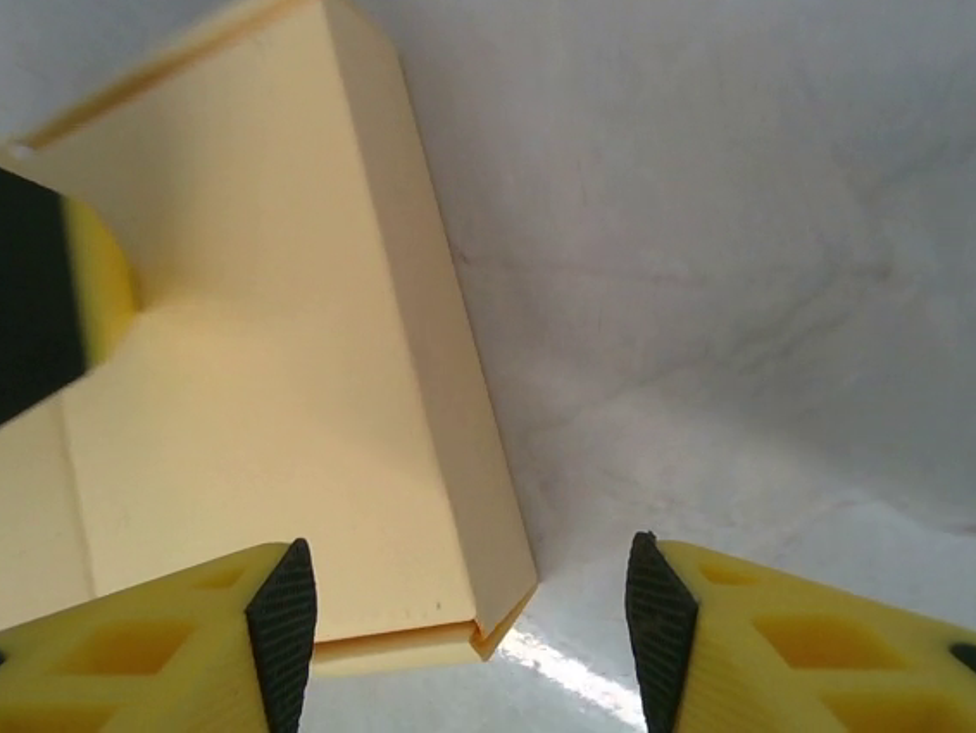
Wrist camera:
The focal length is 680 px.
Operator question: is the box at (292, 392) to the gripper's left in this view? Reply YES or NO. YES
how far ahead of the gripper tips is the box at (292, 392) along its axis about 59 mm
